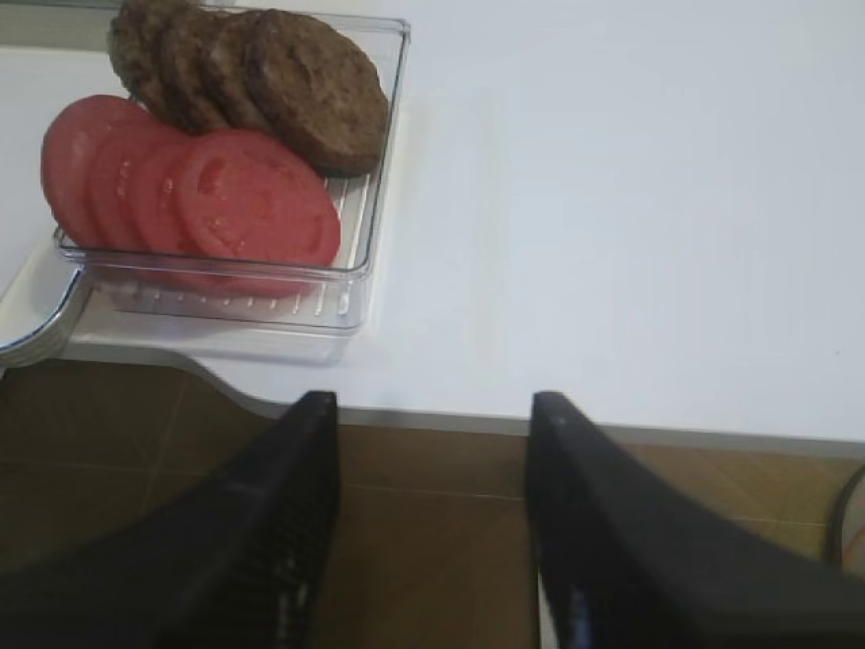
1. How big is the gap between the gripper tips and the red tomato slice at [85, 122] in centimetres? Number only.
25.0
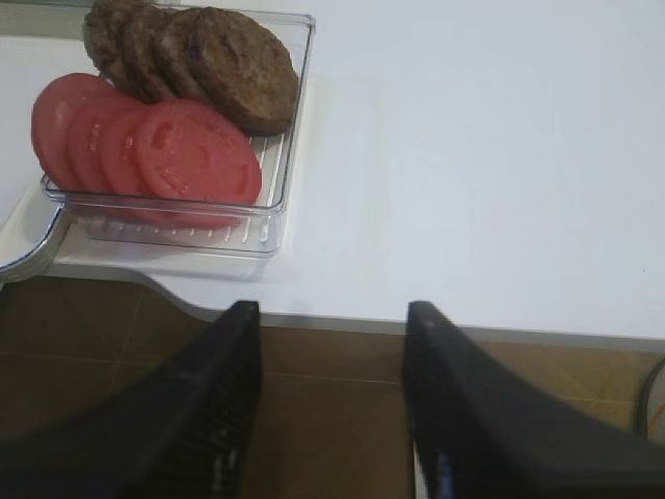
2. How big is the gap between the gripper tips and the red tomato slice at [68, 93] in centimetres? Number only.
25.1
